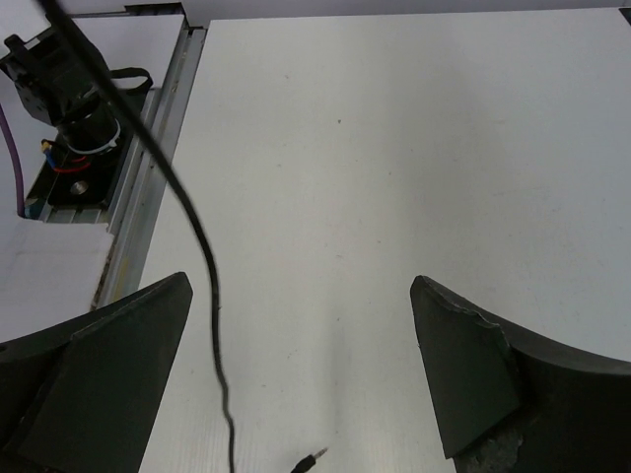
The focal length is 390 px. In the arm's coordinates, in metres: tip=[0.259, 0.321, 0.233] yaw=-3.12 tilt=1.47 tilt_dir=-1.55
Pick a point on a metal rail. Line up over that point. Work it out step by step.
Metal rail: pixel (148, 168)
Where the gripper would land: (308, 400)
Gap right in the image ≈ -0.205 m
Gap up in the image ≈ 0.274 m
Image right, in the arm's axes = (cos(yaw), sin(yaw)) = (cos(-3.12), sin(-3.12)) = (-1.000, -0.022)
Image up, in the arm's axes = (-sin(yaw), cos(yaw)) = (0.022, -1.000)
Move = gap right · image right + gap up · image up = -0.205 · (-1.000, -0.022) + 0.274 · (0.022, -1.000) = (0.211, -0.269) m
New position = tip + move = (0.259, 0.321) + (0.211, -0.269) = (0.470, 0.052) m
Distance to move = √(0.211² + (-0.269)²) = 0.342 m
Lined up already (within 0.02 m)? 0.342 ≥ 0.02, so no
